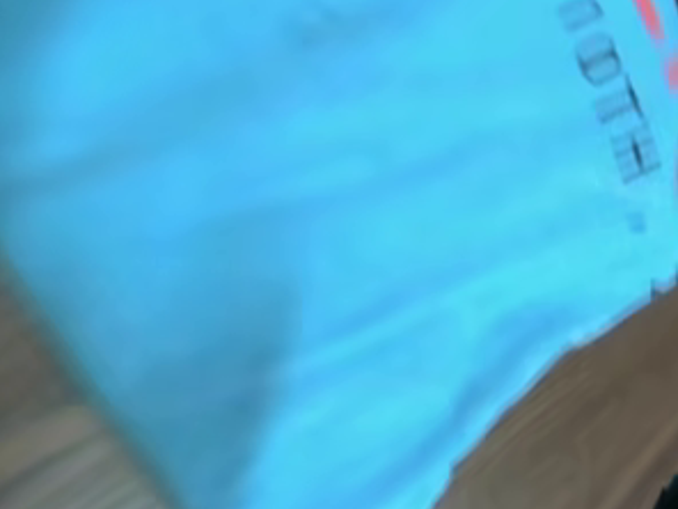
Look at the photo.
Which one is closer up, the spot at pixel (566, 482) or the shirt at (282, 212)?
shirt at (282, 212)
From the camera, how far is the spot at pixel (537, 221) (cm)?
23.4
Calculate the distance from the shirt at (282, 212) to the spot at pixel (367, 191). (Unit: cm)
2.5
dist the spot at pixel (635, 147) to the spot at pixel (289, 503) (cm)?
15.4
i need the depth for the spot at pixel (635, 147)
(Unit: cm)
24.0
